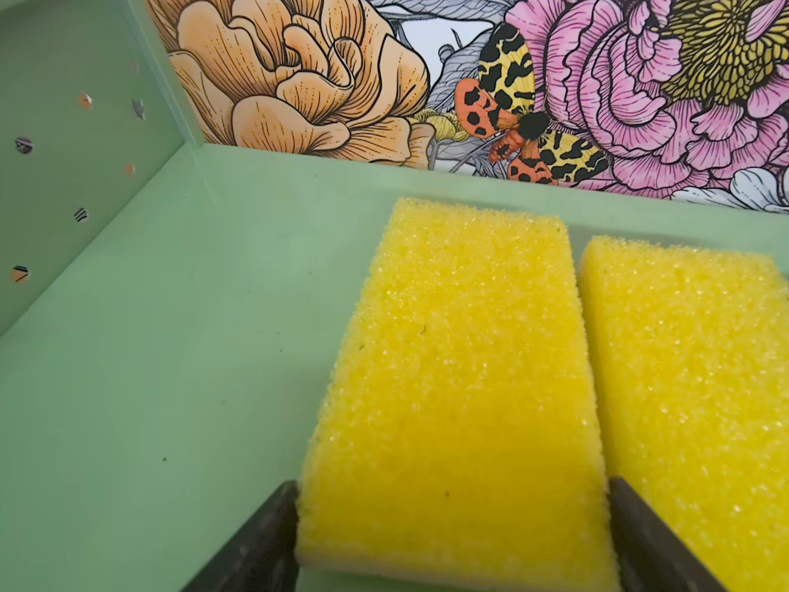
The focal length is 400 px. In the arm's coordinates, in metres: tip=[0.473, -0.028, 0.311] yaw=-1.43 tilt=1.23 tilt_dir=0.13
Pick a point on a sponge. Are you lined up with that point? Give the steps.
Sponge: pixel (455, 468)
Where the gripper would land if lowered straight down: (451, 508)
Error right in the picture ≈ 0.001 m
Error up in the picture ≈ 0.005 m
Picture right, in the arm's axes = (cos(yaw), sin(yaw)) = (cos(-1.43), sin(-1.43)) = (0.140, -0.990)
Picture up, in the arm's axes = (-sin(yaw), cos(yaw)) = (0.990, 0.140)
Move = error right * picture right + error up * picture up = 0.001 * (0.140, -0.990) + 0.005 * (0.990, 0.140) = (0.005, 0.000) m
Goal = tip + move = (0.473, -0.028) + (0.005, 0.000) = (0.478, -0.028) m
Length of the move = sqrt(0.005^2 + 0.000^2) = 0.005 m
Lined up (within 0.02 m)? 0.005 < 0.02, so yes
